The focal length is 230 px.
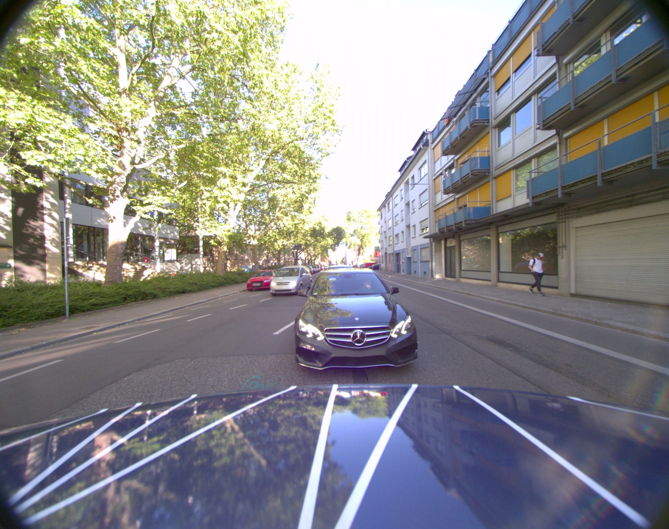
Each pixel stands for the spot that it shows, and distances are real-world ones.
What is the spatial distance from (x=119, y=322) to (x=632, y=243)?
53.1 ft

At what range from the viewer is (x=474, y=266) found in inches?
661

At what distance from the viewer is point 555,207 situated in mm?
9093

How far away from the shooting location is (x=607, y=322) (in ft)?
19.8

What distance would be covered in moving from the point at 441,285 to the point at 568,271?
24.7 ft

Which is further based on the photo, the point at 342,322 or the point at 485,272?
the point at 485,272

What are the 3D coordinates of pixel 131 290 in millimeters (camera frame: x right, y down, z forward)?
(-8810, 997, 10139)

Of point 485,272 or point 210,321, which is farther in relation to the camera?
point 485,272

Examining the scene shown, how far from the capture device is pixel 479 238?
47.5 feet

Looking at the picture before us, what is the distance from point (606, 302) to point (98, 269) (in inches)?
1045

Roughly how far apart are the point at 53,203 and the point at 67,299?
439 inches

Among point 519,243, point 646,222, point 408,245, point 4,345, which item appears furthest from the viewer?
point 408,245

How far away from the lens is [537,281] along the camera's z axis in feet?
31.5

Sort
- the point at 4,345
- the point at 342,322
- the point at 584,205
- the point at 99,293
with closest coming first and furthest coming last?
the point at 342,322 → the point at 4,345 → the point at 584,205 → the point at 99,293

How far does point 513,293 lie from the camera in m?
11.2

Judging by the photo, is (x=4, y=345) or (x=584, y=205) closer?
(x=4, y=345)

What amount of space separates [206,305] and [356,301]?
32.0ft

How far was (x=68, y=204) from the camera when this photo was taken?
15486 millimetres

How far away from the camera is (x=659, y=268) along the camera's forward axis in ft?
21.0

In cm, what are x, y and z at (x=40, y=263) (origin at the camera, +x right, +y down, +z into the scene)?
(-1658, -19, 1319)

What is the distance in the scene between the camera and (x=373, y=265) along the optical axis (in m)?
59.1

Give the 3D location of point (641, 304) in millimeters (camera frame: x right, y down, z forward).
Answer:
(8870, 1077, 6823)

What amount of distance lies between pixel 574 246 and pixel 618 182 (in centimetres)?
327
